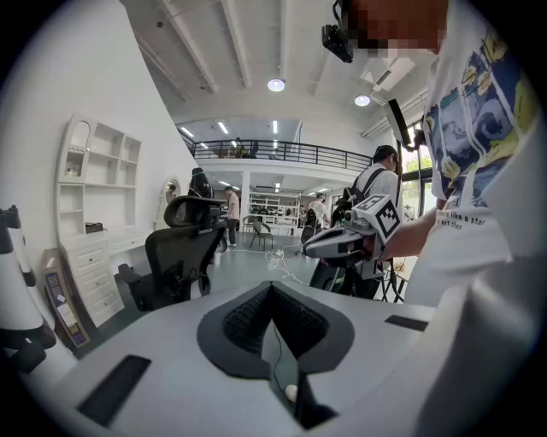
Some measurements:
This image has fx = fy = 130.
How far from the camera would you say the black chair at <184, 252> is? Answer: 0.60m
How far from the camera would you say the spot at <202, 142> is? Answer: 4.84m
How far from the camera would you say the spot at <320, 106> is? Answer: 4.16m
